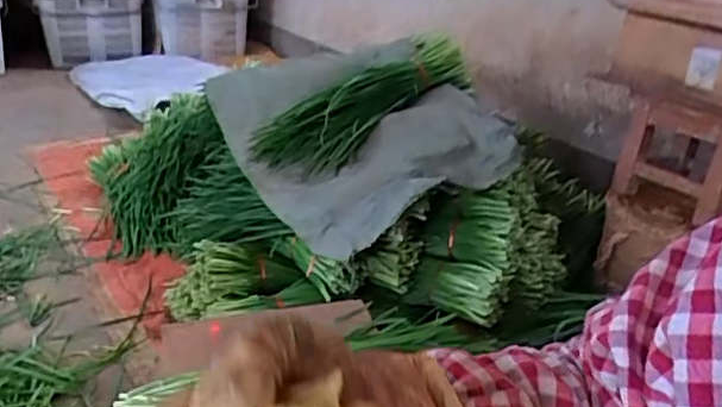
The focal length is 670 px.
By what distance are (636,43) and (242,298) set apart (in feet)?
2.946

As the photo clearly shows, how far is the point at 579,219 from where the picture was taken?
1.564 metres

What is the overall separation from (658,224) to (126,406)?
1.073 meters

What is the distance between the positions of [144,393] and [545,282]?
34.49 inches

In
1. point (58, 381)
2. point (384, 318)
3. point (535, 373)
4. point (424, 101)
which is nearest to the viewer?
point (535, 373)

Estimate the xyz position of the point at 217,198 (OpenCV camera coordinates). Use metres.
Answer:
(-0.280, -0.010, 1.308)

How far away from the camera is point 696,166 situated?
1.450 m

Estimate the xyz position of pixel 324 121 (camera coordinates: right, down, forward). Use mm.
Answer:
(-72, -160, 1321)

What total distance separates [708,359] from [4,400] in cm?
105.9

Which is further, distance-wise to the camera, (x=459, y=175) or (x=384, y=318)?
(x=459, y=175)

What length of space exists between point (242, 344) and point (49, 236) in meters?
1.506

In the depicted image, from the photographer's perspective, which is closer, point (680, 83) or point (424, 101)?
point (680, 83)

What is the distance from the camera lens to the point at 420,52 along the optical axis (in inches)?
58.25

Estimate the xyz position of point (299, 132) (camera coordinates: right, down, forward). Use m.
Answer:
(-0.121, -0.139, 1.322)

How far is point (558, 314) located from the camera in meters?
1.193

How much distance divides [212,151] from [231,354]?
1.308 m

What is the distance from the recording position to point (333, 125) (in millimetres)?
1322

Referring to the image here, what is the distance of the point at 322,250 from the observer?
1.163 m

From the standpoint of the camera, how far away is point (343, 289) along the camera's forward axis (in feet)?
3.990

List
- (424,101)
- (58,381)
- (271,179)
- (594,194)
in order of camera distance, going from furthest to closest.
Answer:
(594,194)
(424,101)
(271,179)
(58,381)

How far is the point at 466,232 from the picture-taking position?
124.4 centimetres

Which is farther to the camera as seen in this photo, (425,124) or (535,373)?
(425,124)

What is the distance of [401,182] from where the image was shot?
1.185m
